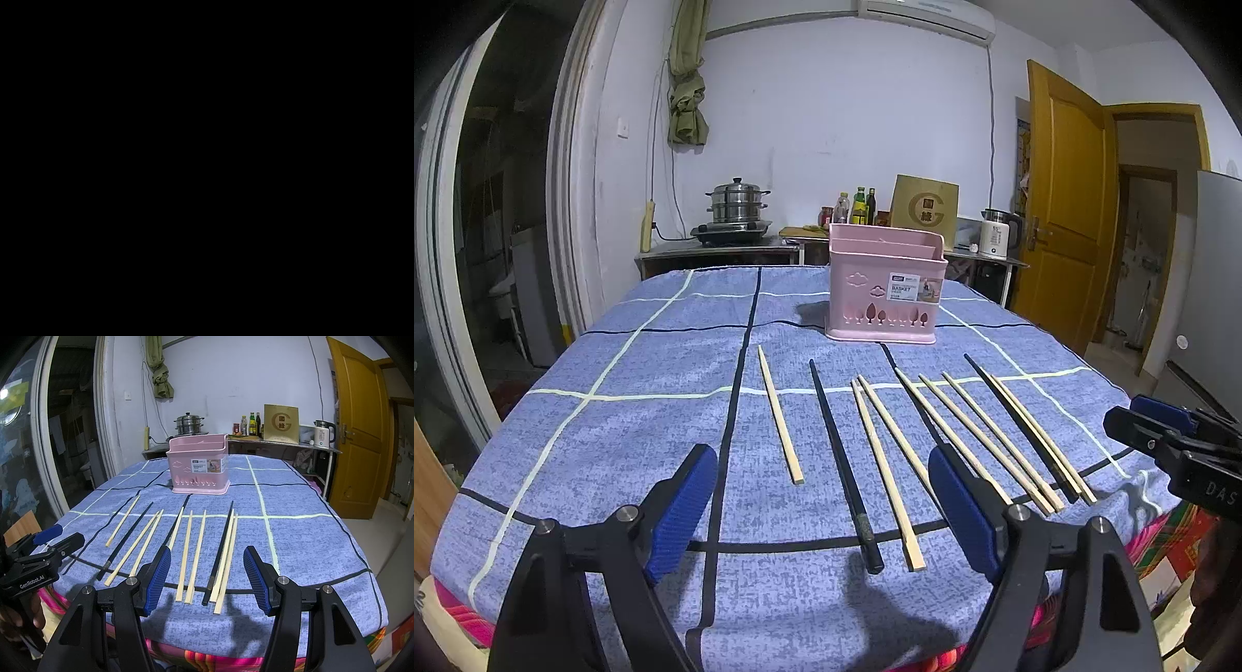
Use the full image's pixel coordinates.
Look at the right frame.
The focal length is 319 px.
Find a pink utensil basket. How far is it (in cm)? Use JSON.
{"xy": [883, 306], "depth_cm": 38.3}
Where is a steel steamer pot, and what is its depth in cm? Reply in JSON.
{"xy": [738, 205], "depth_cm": 128.5}
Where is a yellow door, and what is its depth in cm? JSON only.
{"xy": [1066, 206], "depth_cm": 121.5}
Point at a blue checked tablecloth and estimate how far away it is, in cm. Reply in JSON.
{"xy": [647, 414], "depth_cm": 24.2}
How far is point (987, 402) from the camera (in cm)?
28.4
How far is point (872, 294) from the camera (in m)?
0.376
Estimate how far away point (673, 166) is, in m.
1.404
